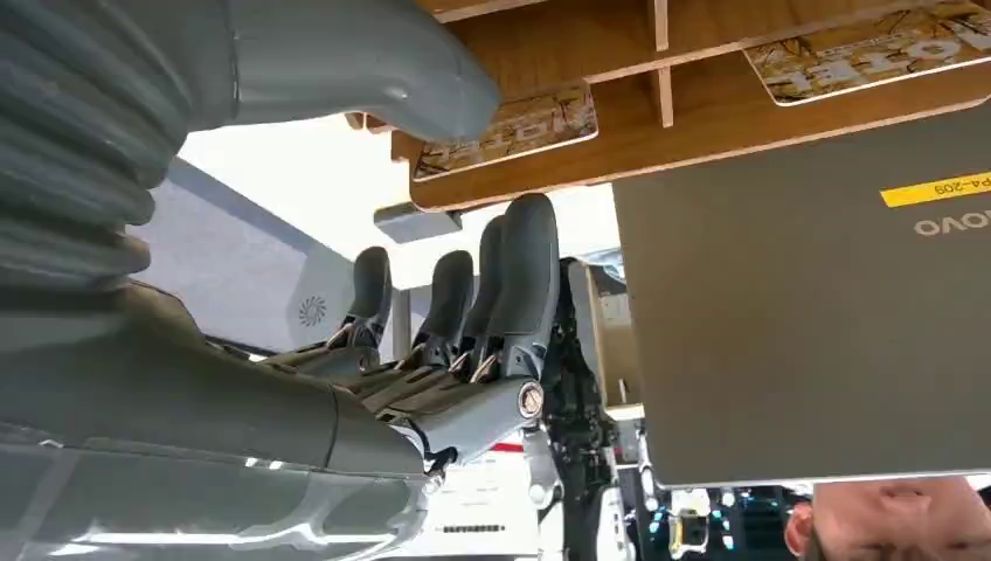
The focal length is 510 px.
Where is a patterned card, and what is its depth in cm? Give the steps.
Pixel: (548, 122)
Endpoints: (421, 153), (594, 109)
Size in the image = sqrt((594 - 421)**2 + (153 - 109)**2) = 179 px
Actual size ~ 5.3 cm
Depth = focal length * actual size / size in the image = 510 * 5.3 / 179 = 15.1 cm
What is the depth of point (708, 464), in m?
0.229
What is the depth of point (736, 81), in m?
0.169
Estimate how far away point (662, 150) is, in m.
0.165
